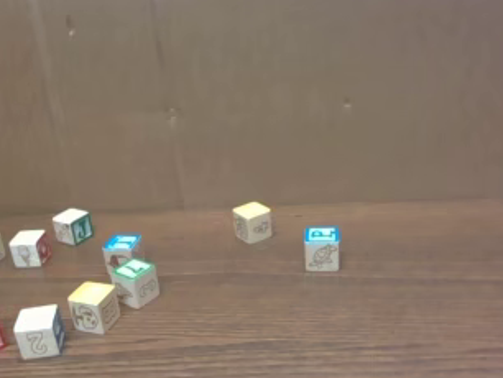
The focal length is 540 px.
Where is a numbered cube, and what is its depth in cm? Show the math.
Location: (321, 237)
Opposite edges: (322, 227), (322, 270)
Size in pixels = 270 - 227 = 43 px
Real size: about 3.8 cm
Distance = focal length * real size / size in pixels = 540 * 3.8 / 43 = 47.7 cm
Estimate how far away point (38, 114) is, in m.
0.652
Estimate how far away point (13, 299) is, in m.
0.513
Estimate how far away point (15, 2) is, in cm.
59.8
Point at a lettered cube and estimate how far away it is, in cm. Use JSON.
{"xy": [252, 214], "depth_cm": 54.0}
